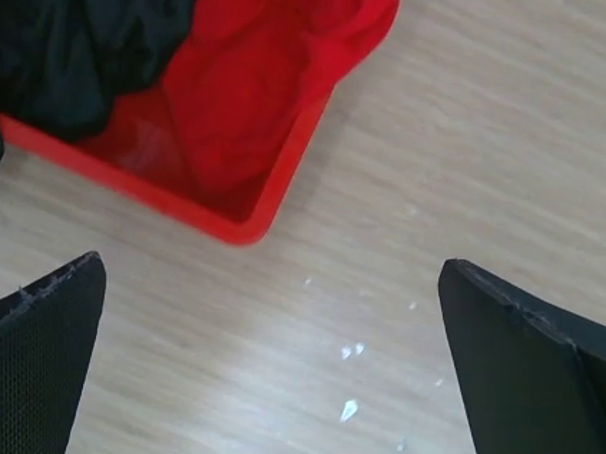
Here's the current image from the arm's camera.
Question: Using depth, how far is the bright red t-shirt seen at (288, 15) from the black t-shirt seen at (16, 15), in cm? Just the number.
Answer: 18.9

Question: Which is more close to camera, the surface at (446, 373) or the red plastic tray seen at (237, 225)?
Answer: red plastic tray seen at (237, 225)

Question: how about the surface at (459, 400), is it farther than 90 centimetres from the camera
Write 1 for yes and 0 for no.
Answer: 0

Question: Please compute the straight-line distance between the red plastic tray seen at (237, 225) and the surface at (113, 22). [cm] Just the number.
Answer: 15.3

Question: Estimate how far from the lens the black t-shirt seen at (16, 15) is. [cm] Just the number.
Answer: 34.6

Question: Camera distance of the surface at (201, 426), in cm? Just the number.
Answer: 40.3

